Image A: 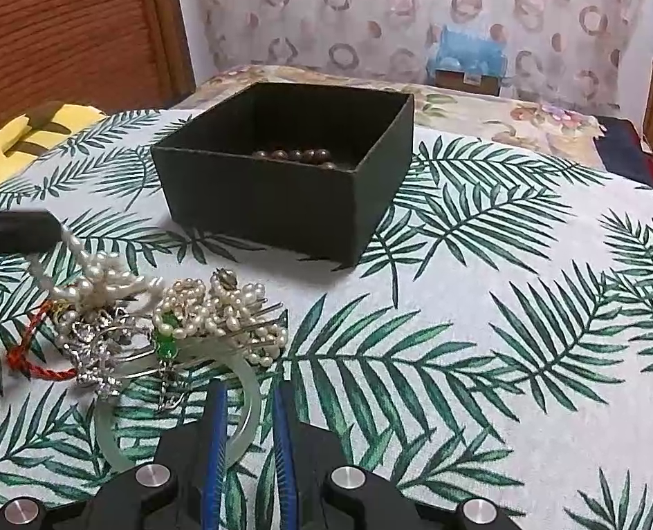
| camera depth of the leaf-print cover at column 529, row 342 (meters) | 0.185 |
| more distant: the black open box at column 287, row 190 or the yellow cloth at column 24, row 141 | yellow cloth |
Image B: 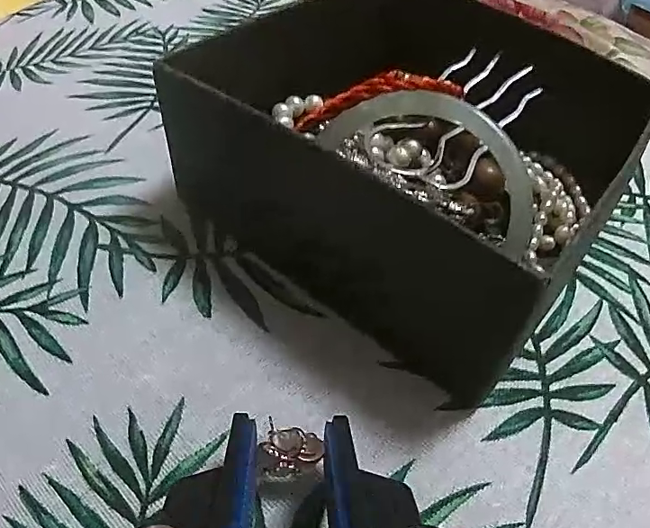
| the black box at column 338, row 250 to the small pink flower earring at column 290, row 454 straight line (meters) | 0.054 |
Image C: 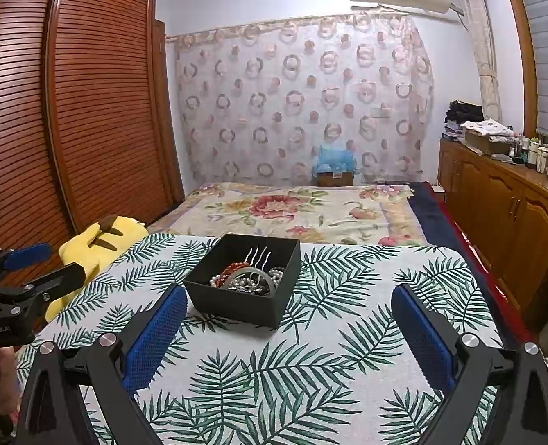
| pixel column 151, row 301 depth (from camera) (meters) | 0.360 |
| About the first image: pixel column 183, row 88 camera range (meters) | 1.434 |
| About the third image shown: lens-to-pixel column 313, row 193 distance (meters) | 1.447 |
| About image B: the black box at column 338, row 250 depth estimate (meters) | 0.146 |
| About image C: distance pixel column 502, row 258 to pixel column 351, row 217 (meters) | 0.978 |
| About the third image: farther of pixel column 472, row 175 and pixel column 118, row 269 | pixel column 472, row 175 |
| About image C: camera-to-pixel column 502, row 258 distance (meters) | 0.985 |
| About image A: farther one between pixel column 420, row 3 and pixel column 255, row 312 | pixel column 420, row 3 |
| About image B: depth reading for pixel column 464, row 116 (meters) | 0.164 |
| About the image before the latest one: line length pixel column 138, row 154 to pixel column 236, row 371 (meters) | 0.112 |
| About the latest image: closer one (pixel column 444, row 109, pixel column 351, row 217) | pixel column 351, row 217 |
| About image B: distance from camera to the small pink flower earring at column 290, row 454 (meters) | 0.128 |
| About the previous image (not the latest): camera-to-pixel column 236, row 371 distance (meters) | 0.152 |
